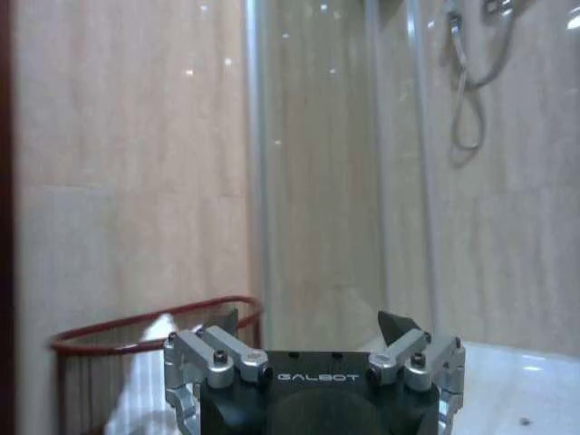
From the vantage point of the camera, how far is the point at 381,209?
1357 millimetres

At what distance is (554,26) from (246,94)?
3.451 feet

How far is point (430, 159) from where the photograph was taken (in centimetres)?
124.2

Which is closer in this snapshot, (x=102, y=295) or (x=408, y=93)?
(x=102, y=295)

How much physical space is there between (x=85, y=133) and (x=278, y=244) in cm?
49.7

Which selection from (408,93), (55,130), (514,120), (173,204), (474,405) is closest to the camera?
(55,130)

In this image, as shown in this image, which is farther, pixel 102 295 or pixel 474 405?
pixel 474 405

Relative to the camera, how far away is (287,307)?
879mm

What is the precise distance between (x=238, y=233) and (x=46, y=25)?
0.490 metres

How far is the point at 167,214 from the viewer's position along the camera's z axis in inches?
26.14

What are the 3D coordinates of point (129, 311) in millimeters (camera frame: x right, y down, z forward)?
(-330, 134, 601)

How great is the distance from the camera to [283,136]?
2.919 ft

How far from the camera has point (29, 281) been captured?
50.4cm

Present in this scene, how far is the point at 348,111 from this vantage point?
1.187m

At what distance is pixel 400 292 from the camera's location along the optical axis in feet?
4.309

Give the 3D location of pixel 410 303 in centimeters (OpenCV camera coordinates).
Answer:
(51.4, 26.0, 128.2)

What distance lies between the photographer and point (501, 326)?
106.4 cm

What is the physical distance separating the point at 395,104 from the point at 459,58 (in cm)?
27.6

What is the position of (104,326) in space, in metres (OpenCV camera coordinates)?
(-0.358, 0.148, 0.567)

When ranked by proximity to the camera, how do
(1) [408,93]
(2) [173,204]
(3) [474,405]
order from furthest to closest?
(1) [408,93], (3) [474,405], (2) [173,204]

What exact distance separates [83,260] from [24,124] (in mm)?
198

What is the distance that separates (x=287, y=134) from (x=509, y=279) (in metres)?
0.880

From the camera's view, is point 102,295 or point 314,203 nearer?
point 102,295
